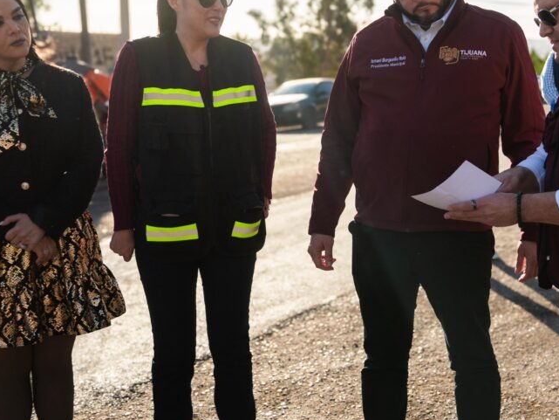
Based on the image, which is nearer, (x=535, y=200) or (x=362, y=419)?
(x=535, y=200)

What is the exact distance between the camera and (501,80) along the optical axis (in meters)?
2.87

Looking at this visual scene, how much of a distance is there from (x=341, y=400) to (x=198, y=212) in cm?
152

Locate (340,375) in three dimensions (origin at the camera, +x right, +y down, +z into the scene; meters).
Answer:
(0.31, 0.83, 4.39)

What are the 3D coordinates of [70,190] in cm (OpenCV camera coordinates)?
(-70, -6, 304)

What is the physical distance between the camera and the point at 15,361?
9.95 feet

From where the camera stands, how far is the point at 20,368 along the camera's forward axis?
306cm

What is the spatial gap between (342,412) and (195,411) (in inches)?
25.8

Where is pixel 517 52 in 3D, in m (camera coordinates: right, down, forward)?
(0.79, -0.52, 2.89)

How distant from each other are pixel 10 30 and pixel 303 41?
3705cm

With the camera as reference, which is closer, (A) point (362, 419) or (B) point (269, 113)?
(B) point (269, 113)

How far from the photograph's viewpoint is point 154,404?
312 centimetres

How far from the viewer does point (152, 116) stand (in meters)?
2.93

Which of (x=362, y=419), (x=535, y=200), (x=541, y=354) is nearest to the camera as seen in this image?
(x=535, y=200)

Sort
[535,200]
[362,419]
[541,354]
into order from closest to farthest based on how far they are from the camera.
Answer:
1. [535,200]
2. [362,419]
3. [541,354]

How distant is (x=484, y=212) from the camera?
7.67 feet

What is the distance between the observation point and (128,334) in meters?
5.24

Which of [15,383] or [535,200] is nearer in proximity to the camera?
[535,200]

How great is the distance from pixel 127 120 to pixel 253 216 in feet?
1.72

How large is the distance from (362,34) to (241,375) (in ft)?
4.16

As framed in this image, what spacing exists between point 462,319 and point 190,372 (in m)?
0.97

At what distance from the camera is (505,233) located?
7.79 meters

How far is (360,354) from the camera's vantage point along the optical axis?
4.71 meters
